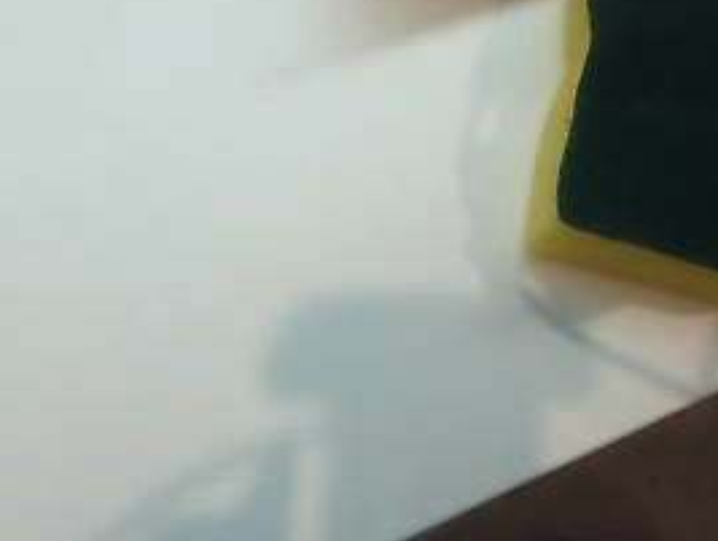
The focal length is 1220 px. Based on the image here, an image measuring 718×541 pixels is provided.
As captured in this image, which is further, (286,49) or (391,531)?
(286,49)

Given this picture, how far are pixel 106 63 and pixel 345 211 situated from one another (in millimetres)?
85

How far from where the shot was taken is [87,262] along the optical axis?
1.138 feet

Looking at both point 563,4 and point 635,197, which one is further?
point 563,4

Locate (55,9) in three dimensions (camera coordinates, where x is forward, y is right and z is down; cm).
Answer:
(36.5, -9.2, -7.9)

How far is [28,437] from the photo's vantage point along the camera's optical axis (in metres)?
0.331

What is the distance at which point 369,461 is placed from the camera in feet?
1.144

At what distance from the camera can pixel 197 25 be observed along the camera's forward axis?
37.3 cm

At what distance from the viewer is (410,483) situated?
1.148ft

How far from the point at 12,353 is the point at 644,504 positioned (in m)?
0.185

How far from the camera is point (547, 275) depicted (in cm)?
37.5

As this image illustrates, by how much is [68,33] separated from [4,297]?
83 mm

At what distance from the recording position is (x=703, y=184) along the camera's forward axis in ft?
1.194

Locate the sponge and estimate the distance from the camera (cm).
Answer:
[665, 125], 36.9 cm

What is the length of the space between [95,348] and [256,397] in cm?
4.7

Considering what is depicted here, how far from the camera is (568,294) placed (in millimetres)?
375

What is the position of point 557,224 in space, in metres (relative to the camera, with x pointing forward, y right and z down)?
(0.352, 0.057, -0.013)
